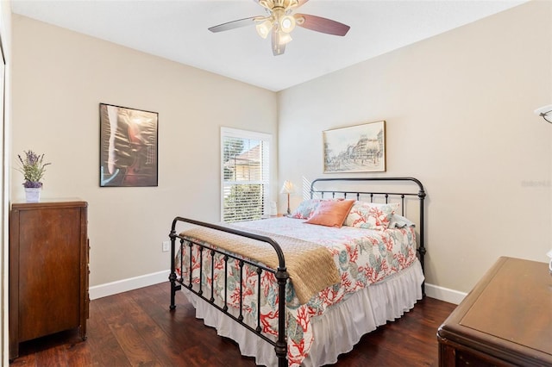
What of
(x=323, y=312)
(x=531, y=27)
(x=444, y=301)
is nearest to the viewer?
(x=323, y=312)

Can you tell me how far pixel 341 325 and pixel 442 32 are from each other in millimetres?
2952

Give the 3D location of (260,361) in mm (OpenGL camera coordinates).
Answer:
(-106, -1186, -1868)

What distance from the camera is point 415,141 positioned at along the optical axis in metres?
3.09

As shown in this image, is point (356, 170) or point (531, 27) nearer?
point (531, 27)

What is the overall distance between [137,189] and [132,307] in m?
1.26

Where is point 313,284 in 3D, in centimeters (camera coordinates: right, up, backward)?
(23, -63, -175)

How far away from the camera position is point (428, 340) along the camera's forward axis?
2.16 m

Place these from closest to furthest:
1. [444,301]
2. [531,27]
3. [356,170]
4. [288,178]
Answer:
[531,27]
[444,301]
[356,170]
[288,178]

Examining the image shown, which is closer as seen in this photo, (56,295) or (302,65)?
(56,295)

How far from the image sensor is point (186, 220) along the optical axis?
2.42 metres

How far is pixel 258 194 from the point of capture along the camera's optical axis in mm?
4523

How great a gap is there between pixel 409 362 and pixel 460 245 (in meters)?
1.42

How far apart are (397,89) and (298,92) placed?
5.20ft

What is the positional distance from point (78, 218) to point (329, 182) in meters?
2.88

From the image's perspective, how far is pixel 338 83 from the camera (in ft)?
12.5

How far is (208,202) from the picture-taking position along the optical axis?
385 centimetres

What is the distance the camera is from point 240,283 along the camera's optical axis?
6.39 feet

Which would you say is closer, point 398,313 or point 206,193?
point 398,313

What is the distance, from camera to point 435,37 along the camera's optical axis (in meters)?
2.91

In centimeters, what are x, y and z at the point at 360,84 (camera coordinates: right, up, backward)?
(107, 126, -357)

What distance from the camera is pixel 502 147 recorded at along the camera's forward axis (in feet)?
8.29

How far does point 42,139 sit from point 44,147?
0.08 m
